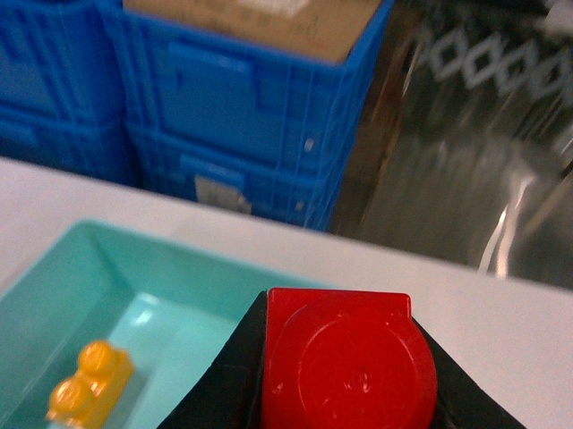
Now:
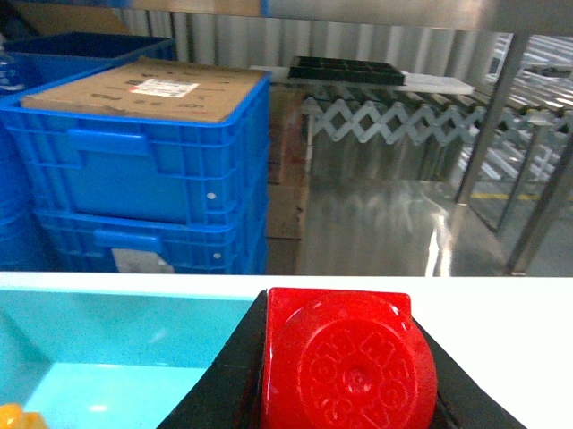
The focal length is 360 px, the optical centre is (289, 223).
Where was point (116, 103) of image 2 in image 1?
[222, 16]
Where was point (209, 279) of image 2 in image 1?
[290, 232]
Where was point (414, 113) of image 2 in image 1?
[546, 58]
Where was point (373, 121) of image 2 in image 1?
[490, 62]
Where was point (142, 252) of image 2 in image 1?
[224, 186]
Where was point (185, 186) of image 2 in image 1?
[283, 128]
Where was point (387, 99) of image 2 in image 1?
[519, 34]
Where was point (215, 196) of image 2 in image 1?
[313, 144]
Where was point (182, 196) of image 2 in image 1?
[277, 137]
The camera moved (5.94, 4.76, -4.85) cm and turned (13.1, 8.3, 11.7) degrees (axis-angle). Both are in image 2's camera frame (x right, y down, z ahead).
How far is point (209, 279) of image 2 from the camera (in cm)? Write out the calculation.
Match in image 1: (290, 232)
Lens distortion: small
Without the rotation = (290, 232) rotated by (-13.1, -8.3, -11.7) degrees = (247, 321)
Shift in y = 321 − 279 = 42 px
Pixels from centre = 321 − 223 = 98 px
Depth = (focal length × move down − pixels from centre × move ahead) / shift = (360 × 4.76 − 98 × (-4.85)) / 42 = (1713.6 − (-475.3)) / 42 = 2188.9 / 42 = 52.1 cm
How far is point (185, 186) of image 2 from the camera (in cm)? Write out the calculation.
Match in image 1: (283, 128)
Lens distortion: small
Without the rotation = (283, 128) rotated by (-13.1, -8.3, -11.7) degrees = (221, 220)
Shift in x = 221 − 185 = 36 px
Pixels from centre = 221 − 289 = -68 px
Depth = (focal length × move right − pixels from centre × move ahead) / shift = (360 × 5.94 − (-68) × (-4.85)) / 36 = (2138.4 − 329.8) / 36 = 1808.6 / 36 = 50.2 cm
